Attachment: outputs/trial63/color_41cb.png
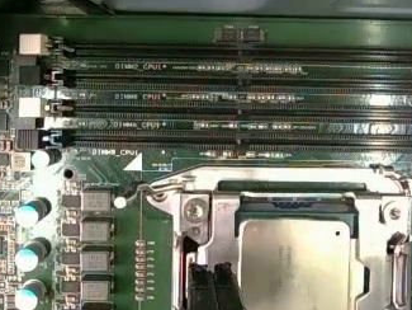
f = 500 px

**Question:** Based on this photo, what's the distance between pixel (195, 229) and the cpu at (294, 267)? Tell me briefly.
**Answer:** Pixel (195, 229) and the cpu at (294, 267) are 3.7 cm apart.

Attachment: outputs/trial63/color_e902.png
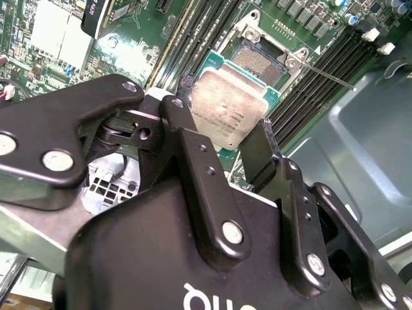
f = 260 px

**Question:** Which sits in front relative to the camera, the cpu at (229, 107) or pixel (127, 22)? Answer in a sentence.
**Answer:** Weighing the cpu at (229, 107) against pixel (127, 22) for camera distance, the nearer is the cpu at (229, 107).

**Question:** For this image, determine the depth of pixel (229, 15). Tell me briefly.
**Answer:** Looking through the camera, pixel (229, 15) is about 21.0 cm away.

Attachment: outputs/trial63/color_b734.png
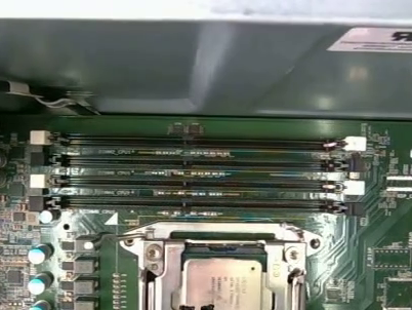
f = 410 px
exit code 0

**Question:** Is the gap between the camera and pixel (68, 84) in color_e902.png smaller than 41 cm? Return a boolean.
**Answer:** True

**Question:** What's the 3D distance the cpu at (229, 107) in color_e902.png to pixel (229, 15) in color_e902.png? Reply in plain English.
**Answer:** Straight-line distance, the cpu at (229, 107) in color_e902.png to pixel (229, 15) in color_e902.png: 10.9 cm.

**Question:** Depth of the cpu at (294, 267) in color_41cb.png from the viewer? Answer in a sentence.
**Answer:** The cpu at (294, 267) in color_41cb.png appears at a camera distance of 17.8 cm.

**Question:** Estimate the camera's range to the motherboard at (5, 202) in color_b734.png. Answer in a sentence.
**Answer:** Along the camera's viewing axis, the motherboard at (5, 202) in color_b734.png is 20.0 cm out.

